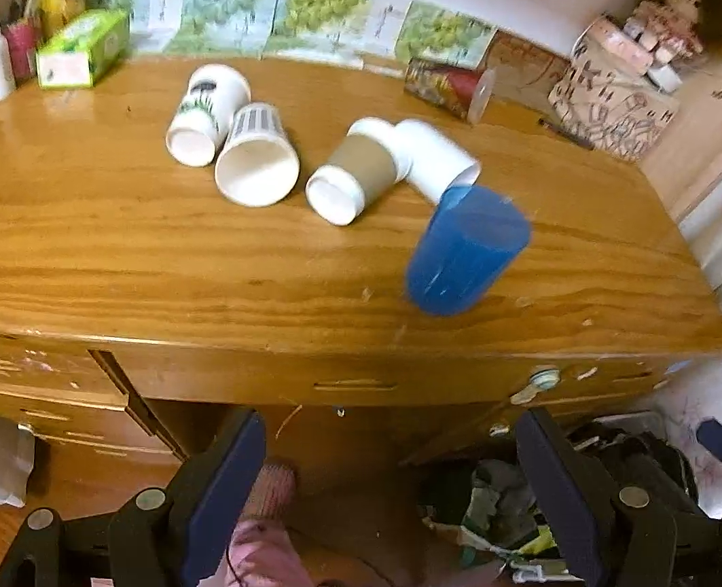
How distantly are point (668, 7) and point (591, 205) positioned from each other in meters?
0.42

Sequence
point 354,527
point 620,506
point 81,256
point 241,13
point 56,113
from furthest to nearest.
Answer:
point 354,527 > point 241,13 > point 56,113 > point 81,256 > point 620,506

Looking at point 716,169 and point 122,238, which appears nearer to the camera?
point 122,238

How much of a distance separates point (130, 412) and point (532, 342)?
1.453ft

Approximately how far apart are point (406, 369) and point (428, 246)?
0.369ft

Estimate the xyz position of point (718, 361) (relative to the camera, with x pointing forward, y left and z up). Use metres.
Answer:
(0.530, -0.628, -0.116)

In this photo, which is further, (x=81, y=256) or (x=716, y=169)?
(x=716, y=169)

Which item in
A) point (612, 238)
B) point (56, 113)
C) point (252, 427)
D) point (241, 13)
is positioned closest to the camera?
point (252, 427)

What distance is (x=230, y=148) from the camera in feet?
1.03

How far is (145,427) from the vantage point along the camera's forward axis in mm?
485

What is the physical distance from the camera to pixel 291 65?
1.715ft

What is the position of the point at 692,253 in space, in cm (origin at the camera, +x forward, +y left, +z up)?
(55.2, -56.9, 7.4)

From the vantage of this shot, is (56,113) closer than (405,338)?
No

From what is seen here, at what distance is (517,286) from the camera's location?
0.39m

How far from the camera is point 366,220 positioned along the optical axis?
385 millimetres

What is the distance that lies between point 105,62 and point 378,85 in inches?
15.35

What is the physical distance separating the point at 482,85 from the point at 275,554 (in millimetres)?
741

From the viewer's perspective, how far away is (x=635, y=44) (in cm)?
48.3

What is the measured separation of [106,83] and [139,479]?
0.82 metres

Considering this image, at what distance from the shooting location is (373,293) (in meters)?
0.34

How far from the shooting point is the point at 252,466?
0.10 m

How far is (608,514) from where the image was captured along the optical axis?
6.0 centimetres

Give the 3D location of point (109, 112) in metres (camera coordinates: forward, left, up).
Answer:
(0.395, 0.300, 0.214)
